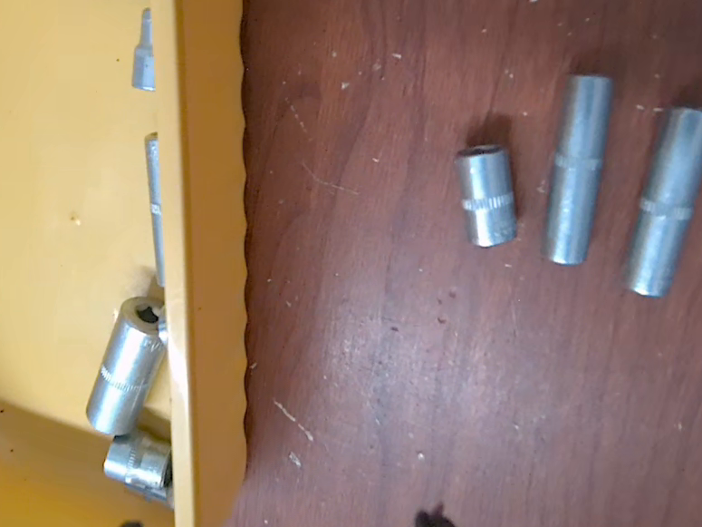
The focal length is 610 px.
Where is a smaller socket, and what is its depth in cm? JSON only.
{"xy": [485, 166], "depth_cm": 16.2}
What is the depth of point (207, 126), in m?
0.159
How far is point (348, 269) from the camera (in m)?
0.196
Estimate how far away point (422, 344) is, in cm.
19.3
